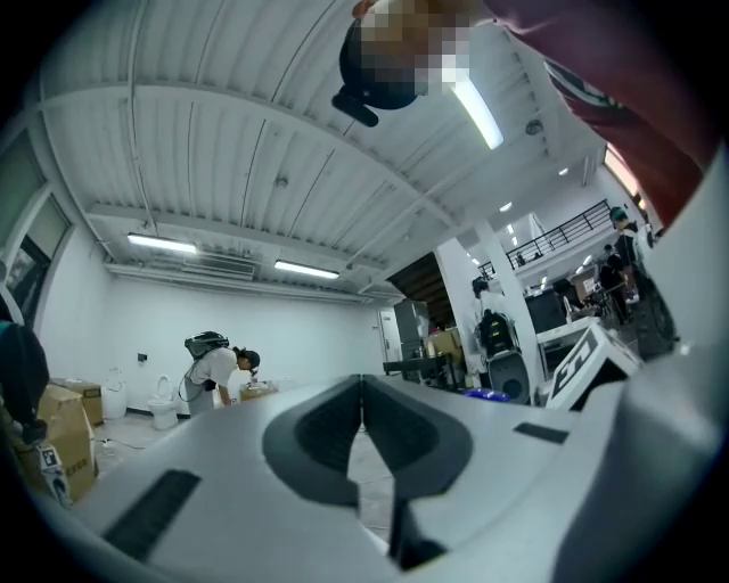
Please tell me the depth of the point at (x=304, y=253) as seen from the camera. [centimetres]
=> The camera is 280.0 cm from the point at (x=304, y=253).
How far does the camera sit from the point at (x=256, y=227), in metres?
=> The depth is 2.048 m.
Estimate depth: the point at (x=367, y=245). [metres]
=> Its depth is about 2.865 m.
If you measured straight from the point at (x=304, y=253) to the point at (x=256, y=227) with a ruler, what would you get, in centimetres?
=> roughly 91.6 cm
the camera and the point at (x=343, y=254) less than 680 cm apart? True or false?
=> true
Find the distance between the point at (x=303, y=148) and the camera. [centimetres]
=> Around 129.8 cm.
